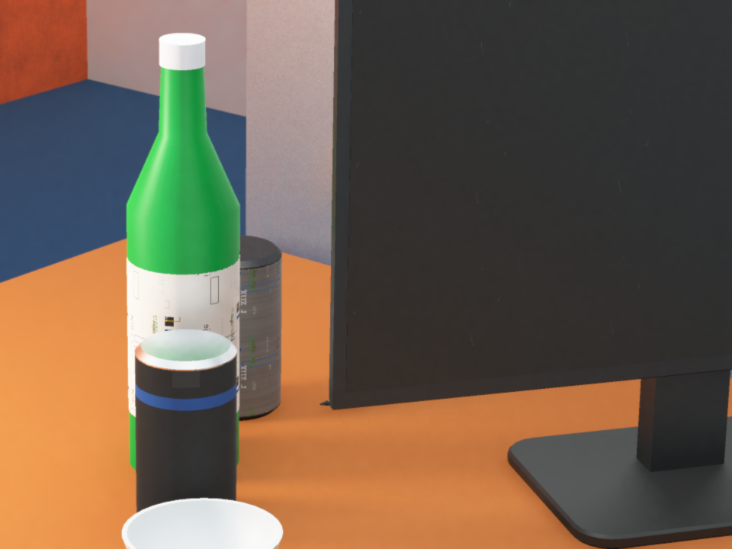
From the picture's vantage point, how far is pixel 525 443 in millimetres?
1851

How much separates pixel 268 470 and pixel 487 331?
0.203 m

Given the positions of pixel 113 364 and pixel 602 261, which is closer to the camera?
pixel 602 261

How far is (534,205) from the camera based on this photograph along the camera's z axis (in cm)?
170.4

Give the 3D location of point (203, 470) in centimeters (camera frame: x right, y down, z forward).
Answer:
(-10.5, 12.6, 170.4)

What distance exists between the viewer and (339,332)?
1692 mm

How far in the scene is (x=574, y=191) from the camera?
1.709 m

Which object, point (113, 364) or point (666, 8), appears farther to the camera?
point (113, 364)

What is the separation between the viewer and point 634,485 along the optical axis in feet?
5.862

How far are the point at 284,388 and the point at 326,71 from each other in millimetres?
446

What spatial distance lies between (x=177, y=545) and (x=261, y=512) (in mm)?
58

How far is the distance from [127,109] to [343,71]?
12.114 feet

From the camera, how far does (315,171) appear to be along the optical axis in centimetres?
236.4

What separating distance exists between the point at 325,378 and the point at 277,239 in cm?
44.3

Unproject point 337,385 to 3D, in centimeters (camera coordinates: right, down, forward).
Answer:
(-1.8, 7.2, 170.4)

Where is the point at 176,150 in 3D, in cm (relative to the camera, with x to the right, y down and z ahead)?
(-12.5, -8.2, 174.4)

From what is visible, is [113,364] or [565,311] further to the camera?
[113,364]

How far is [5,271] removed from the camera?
4.366 m

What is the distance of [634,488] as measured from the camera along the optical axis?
70.16 inches

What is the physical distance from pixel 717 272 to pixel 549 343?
4.89 inches

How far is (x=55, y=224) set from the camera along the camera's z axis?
459.9 cm
